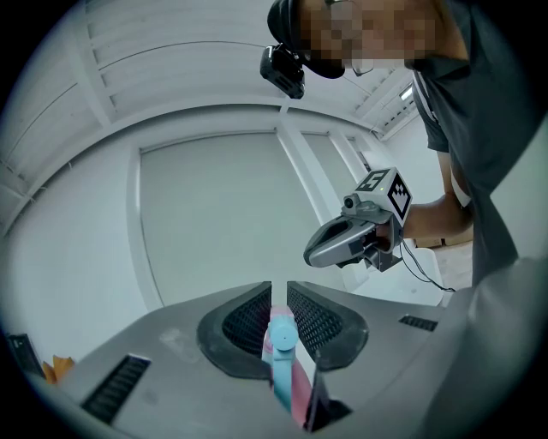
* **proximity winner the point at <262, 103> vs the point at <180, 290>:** the point at <180, 290>
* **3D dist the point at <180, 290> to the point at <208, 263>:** 303mm
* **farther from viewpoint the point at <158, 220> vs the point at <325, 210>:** the point at <325, 210>
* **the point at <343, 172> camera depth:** 1677mm
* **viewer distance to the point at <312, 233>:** 1233mm
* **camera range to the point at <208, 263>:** 880mm
